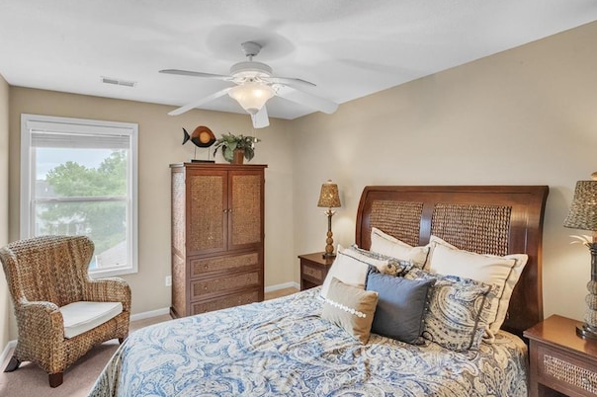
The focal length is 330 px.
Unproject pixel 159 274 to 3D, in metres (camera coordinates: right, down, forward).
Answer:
(-1.64, 0.89, 3.93)

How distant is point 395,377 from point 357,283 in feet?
2.65

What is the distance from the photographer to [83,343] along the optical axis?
2.68 meters

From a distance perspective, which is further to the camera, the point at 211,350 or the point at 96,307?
the point at 96,307

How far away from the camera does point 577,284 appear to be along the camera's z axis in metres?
2.07

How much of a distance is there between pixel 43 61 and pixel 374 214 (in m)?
3.02

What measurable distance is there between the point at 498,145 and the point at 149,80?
297 cm

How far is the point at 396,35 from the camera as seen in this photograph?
2139mm

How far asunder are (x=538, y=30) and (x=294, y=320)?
243cm

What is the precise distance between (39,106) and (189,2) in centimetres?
245

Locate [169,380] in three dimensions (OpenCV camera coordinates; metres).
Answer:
(-0.58, 0.83, 1.51)

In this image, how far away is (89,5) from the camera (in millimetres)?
1780

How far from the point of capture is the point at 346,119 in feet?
12.6

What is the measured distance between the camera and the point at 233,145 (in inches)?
152

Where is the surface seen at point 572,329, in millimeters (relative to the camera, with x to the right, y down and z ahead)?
(1561, 745, 1884)

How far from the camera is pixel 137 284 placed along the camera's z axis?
380 cm

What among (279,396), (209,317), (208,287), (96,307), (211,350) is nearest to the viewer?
(279,396)

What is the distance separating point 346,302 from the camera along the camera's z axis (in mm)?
2073

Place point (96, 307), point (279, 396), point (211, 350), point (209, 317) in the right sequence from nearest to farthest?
point (279, 396)
point (211, 350)
point (209, 317)
point (96, 307)

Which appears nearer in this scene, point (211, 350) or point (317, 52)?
point (211, 350)

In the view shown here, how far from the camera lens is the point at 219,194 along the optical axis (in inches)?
146

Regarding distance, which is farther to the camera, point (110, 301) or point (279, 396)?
point (110, 301)

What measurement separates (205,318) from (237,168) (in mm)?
1963
